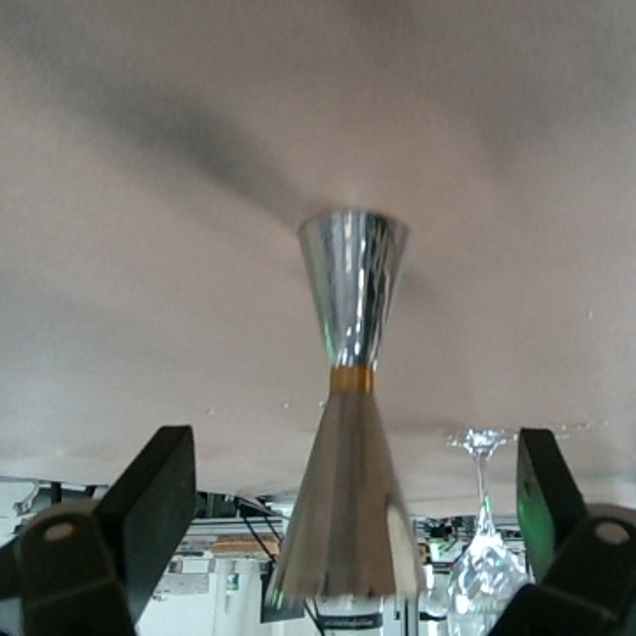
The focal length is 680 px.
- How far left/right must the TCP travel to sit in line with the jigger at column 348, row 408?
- left 0.5 cm
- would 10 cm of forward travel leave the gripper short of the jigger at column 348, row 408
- nope
